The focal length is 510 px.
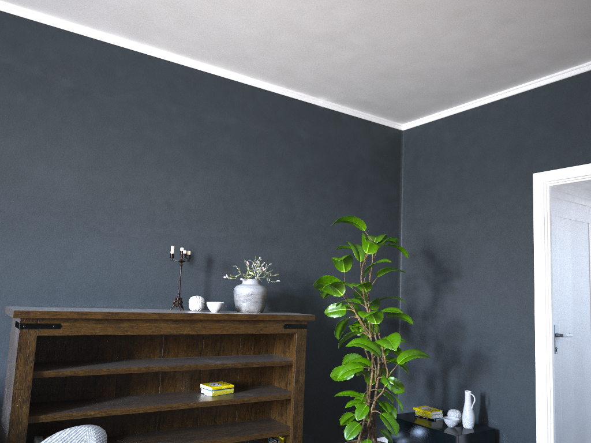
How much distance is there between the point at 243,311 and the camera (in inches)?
139

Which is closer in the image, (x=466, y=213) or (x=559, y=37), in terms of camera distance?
(x=559, y=37)

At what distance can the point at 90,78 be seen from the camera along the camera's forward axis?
11.1 ft

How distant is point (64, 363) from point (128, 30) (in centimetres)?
216

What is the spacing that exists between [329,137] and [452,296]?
1721mm

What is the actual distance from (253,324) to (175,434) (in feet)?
2.84

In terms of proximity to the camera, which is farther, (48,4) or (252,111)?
(252,111)

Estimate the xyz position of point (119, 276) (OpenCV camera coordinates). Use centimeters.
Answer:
(-116, 31, 339)

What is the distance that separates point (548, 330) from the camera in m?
3.59

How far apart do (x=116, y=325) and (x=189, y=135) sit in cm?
150

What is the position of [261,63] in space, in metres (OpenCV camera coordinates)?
(-0.25, -1.23, 3.79)

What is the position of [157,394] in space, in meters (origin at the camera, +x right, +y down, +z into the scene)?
(-0.91, 1.09, 3.40)

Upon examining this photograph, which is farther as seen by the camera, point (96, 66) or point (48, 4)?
point (96, 66)

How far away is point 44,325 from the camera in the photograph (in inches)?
108

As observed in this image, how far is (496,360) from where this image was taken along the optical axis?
392cm

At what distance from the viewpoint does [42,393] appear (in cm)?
304

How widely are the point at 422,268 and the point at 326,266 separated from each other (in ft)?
3.02

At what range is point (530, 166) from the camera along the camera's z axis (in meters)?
3.86

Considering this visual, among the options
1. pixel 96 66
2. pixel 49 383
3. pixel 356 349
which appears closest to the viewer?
pixel 49 383

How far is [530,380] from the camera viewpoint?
3.68 metres

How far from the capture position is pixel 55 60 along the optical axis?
327 centimetres

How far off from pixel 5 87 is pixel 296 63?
1.92 m

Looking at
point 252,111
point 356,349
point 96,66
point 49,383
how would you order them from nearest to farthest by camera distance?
1. point 49,383
2. point 96,66
3. point 252,111
4. point 356,349
